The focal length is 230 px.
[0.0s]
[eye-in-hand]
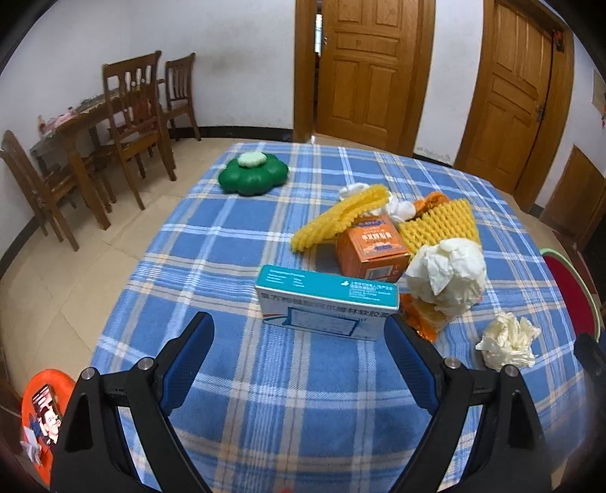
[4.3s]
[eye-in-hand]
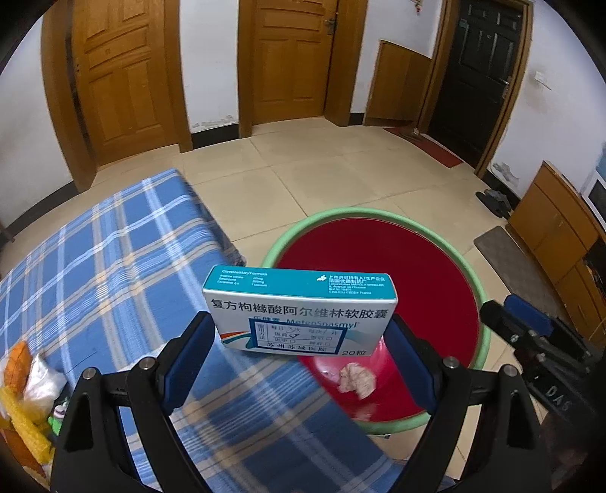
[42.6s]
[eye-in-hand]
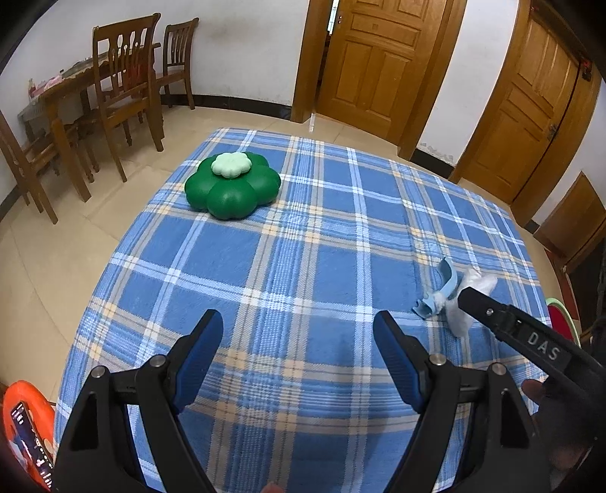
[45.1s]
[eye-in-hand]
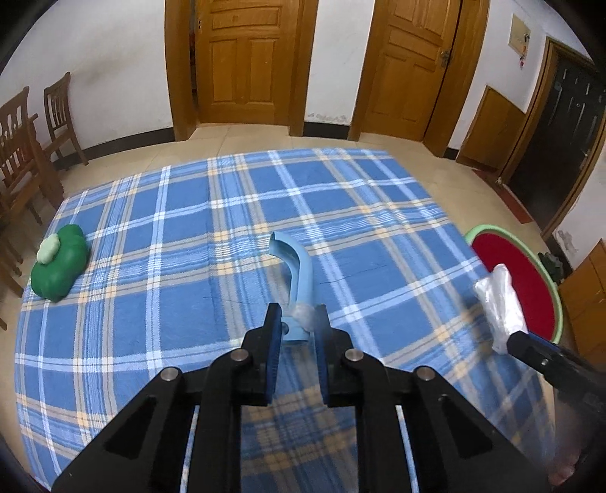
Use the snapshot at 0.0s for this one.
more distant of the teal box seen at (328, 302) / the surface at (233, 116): the surface at (233, 116)
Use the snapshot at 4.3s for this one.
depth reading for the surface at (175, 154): 1.38m
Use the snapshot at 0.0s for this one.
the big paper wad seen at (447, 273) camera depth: 0.11m
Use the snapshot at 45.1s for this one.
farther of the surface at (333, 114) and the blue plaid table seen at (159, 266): the surface at (333, 114)
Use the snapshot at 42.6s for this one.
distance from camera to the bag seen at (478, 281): 0.17m
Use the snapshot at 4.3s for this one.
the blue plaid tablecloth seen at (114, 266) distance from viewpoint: 0.17m
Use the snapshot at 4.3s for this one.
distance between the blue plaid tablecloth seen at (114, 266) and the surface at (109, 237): 0.05m
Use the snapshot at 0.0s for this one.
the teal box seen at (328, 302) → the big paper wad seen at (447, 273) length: 0.07m
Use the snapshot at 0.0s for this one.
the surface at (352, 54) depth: 1.35m
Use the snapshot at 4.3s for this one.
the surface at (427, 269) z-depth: 0.27m
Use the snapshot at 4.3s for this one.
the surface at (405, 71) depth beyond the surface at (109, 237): 1.34m
